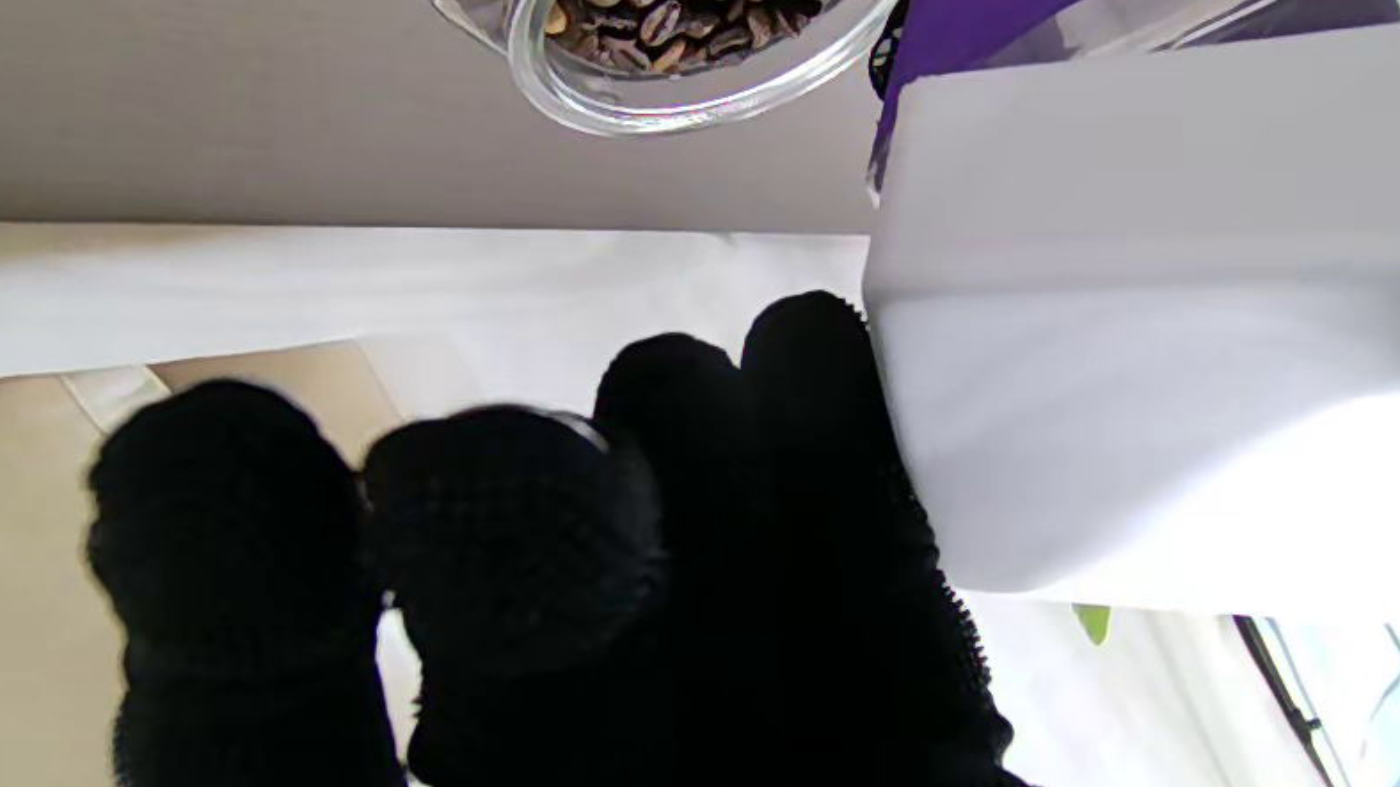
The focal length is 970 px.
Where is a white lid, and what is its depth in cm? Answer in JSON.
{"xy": [1240, 294], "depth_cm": 8.6}
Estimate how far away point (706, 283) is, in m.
0.646
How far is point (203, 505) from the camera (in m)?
0.075
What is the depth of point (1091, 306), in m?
0.091
